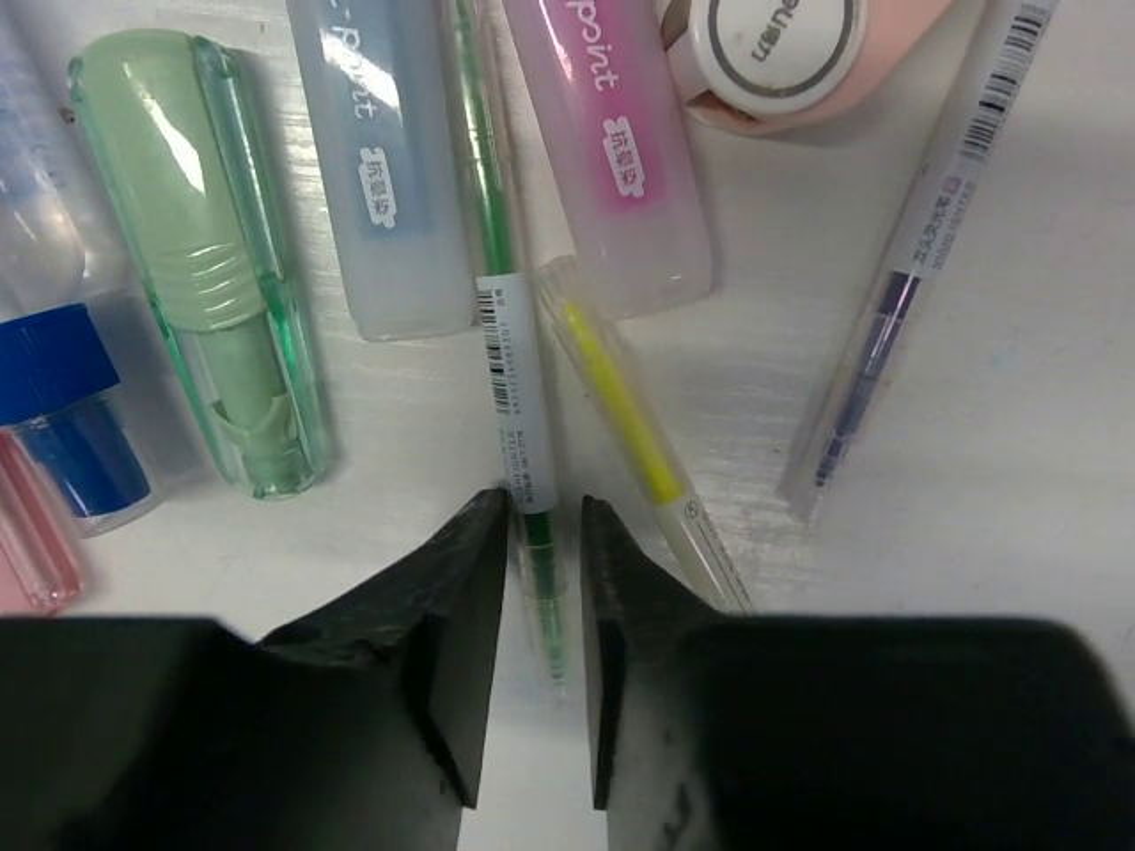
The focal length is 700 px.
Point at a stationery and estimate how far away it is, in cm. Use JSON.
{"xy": [612, 142], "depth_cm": 11.6}
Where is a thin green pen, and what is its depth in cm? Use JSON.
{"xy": [515, 390], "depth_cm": 13.7}
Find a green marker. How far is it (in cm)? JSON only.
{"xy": [204, 266], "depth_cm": 12.5}
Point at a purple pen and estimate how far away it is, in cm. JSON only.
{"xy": [923, 266], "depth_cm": 13.2}
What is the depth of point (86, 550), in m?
0.155
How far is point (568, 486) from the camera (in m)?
0.151
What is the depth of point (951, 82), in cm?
12.5
